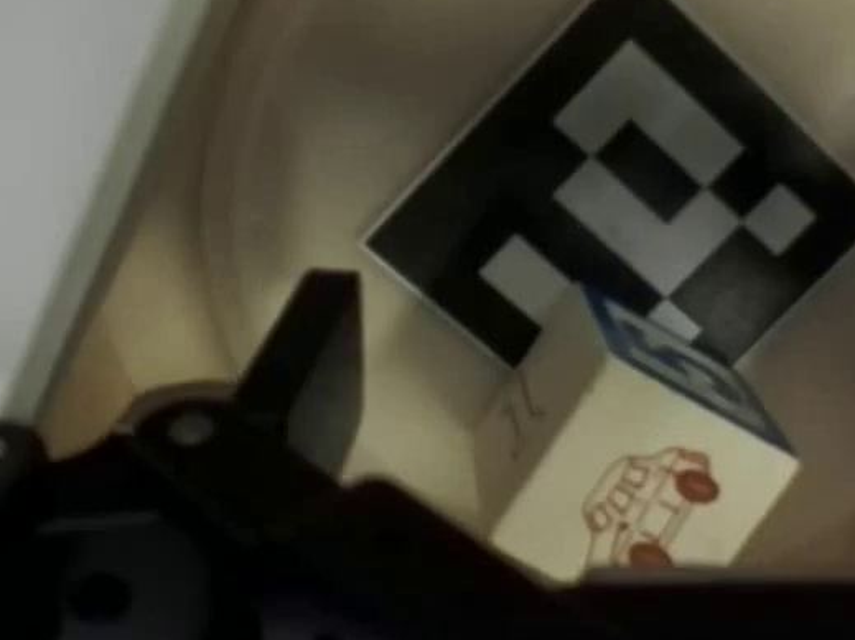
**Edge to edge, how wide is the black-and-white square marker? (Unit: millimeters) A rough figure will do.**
52 millimeters, roughly.

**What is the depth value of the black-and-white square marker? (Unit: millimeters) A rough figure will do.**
It's roughly 168 millimeters from the lens.

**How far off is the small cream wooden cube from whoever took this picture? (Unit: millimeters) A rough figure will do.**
Maybe 148 millimeters.

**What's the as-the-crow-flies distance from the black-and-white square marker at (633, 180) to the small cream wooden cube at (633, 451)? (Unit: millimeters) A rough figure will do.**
It's about 38 millimeters.

